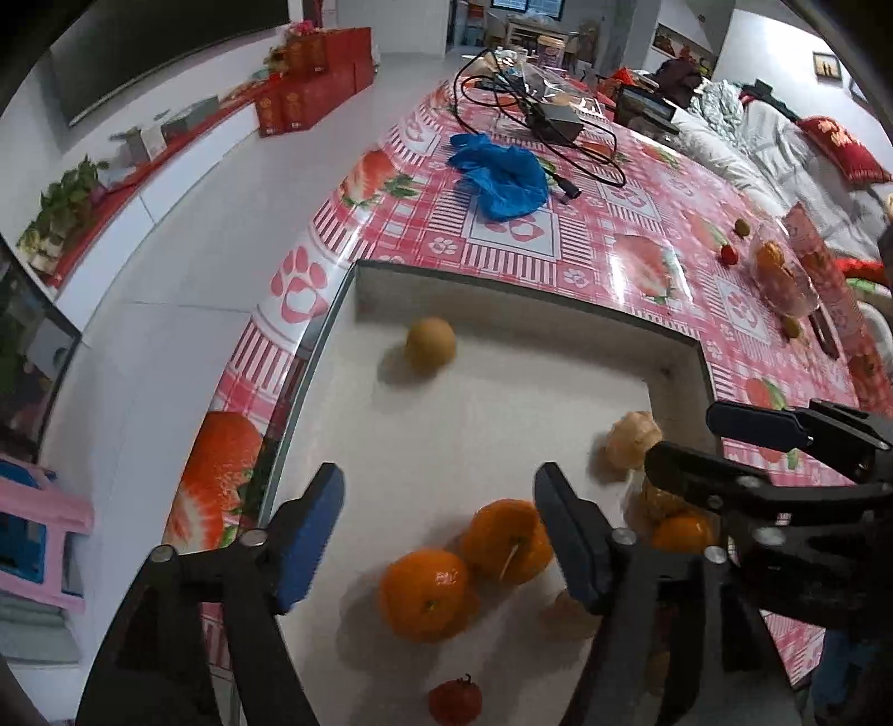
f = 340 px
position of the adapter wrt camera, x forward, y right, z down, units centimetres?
(31.2, 14.1, -31.8)
